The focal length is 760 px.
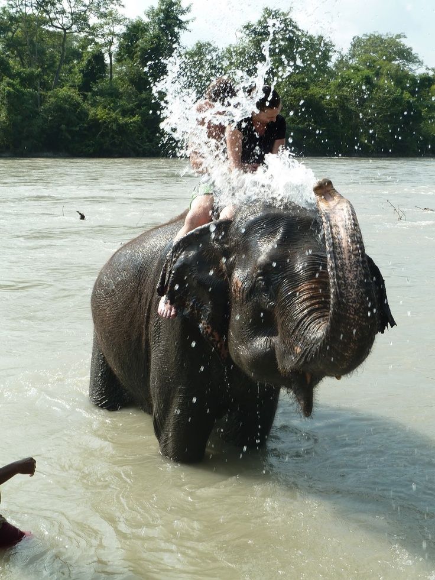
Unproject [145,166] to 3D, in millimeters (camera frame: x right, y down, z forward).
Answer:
(-3210, -5522, 33969)

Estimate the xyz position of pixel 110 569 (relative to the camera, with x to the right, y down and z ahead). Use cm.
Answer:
(-41, 108, 293)

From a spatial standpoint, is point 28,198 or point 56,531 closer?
point 56,531

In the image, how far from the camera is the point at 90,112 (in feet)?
149

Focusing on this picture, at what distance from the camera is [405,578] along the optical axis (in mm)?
2883

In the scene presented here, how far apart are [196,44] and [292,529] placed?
38465mm

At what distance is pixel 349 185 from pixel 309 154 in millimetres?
23458

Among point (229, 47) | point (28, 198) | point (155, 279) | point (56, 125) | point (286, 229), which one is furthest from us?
point (56, 125)

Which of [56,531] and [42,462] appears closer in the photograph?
[56,531]

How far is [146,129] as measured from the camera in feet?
149

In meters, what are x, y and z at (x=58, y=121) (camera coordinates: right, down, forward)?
(-9.06, -9.58, 43.22)

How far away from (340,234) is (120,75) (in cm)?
5082

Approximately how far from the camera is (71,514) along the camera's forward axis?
3.36m

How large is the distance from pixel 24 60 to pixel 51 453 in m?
53.1

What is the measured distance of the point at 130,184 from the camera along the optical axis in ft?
75.4

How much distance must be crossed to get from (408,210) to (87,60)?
37.9 m

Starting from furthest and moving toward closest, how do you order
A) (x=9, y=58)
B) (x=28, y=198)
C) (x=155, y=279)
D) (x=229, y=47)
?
1. (x=9, y=58)
2. (x=229, y=47)
3. (x=28, y=198)
4. (x=155, y=279)

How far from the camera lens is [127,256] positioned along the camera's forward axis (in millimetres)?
4227

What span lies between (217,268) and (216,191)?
65cm

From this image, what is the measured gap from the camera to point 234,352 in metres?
3.11

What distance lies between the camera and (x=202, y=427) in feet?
12.1

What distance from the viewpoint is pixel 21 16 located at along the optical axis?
165ft

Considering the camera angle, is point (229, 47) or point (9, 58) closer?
point (229, 47)
